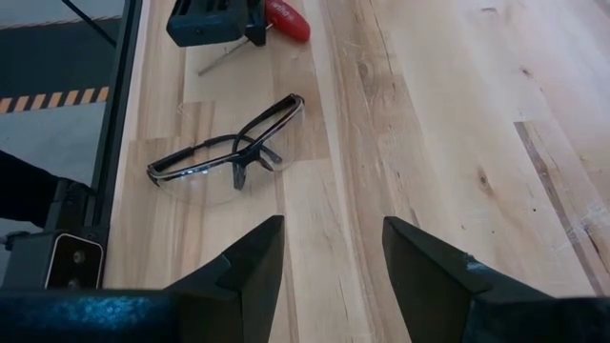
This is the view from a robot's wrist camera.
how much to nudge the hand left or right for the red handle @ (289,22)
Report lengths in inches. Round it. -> Should be 1 inch to the left.
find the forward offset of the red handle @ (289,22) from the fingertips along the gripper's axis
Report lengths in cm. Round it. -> 26 centimetres forward.
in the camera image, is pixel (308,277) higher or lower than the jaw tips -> Pixel (308,277) is lower in the camera image.
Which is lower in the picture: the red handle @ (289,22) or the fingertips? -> The fingertips are lower in the picture.
